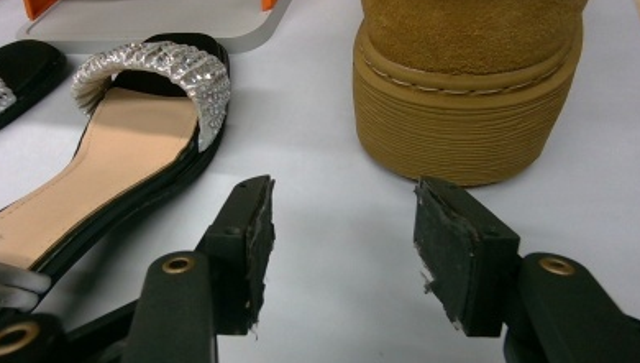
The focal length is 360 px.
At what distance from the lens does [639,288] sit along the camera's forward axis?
4.66 inches

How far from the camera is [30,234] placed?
0.418 feet

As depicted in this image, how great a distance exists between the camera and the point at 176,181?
0.548ft

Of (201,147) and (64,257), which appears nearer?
(64,257)

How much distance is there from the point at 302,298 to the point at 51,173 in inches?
6.81

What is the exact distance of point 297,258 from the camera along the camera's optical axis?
14.6 cm

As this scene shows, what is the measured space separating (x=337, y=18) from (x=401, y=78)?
138 mm

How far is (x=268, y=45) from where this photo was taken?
238 millimetres

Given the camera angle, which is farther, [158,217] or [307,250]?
[158,217]

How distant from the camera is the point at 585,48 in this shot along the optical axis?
0.186m

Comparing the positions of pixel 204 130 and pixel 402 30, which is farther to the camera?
pixel 204 130

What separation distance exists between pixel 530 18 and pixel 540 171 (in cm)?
7.0

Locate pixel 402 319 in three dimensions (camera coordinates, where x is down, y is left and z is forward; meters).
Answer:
(0.048, -0.029, 0.125)

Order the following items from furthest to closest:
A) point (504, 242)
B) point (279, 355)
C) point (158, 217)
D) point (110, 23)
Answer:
point (110, 23), point (158, 217), point (279, 355), point (504, 242)

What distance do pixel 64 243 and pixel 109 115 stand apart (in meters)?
0.102

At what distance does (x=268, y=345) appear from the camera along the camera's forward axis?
0.420 ft

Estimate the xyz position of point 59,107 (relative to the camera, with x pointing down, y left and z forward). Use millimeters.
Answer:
(-51, 181, 243)

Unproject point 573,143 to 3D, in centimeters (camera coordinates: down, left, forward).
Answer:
(-1.6, -10.9, 15.4)

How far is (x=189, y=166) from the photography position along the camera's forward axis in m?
0.172

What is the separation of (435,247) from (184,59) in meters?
0.140

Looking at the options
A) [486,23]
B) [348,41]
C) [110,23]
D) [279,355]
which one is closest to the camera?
[486,23]

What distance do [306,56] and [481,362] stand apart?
7.27 inches

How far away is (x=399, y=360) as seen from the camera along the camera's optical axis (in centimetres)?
11.8
